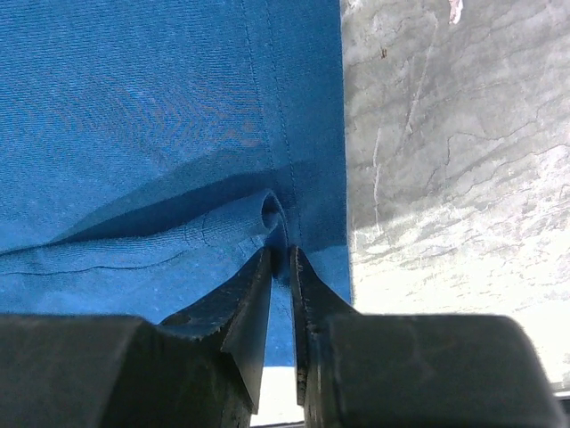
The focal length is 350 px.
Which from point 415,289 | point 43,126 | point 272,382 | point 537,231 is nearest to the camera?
point 43,126

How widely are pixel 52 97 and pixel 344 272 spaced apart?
13.2cm

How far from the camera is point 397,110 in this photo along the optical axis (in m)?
0.113

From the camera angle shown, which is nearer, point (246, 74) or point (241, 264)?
point (246, 74)

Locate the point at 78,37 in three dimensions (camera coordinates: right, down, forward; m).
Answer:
(-0.062, -0.051, 0.101)

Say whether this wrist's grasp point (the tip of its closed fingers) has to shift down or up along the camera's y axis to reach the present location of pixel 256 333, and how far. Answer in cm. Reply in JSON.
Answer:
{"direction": "down", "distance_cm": 1.8}

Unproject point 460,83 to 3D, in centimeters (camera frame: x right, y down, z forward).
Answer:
(5.2, -3.9, 10.6)

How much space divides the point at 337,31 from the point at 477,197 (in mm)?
84

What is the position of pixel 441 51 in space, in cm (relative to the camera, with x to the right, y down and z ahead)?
(4.3, -4.7, 10.0)

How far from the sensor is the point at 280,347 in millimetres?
199

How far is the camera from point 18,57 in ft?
0.347

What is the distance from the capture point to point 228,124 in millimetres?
117

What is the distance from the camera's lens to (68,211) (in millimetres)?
147

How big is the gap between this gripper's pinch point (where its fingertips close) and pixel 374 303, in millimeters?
67

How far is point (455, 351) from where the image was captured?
1.24 inches

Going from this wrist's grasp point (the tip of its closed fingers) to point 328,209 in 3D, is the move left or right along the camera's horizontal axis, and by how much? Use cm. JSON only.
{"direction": "right", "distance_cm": 2.0}

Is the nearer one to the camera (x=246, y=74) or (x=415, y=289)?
(x=246, y=74)

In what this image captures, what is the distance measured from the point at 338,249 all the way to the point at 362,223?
1.6 cm

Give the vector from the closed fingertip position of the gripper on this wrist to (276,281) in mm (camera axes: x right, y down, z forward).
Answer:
(-2, 14, 14)

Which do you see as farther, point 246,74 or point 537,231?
point 537,231

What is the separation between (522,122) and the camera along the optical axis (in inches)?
4.50

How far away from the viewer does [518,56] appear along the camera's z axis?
10.1cm

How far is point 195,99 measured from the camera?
112mm

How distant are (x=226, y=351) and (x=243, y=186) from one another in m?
0.080

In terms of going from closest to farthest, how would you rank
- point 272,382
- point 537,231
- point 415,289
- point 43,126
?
point 43,126 < point 537,231 < point 415,289 < point 272,382

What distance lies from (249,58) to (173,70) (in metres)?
0.024
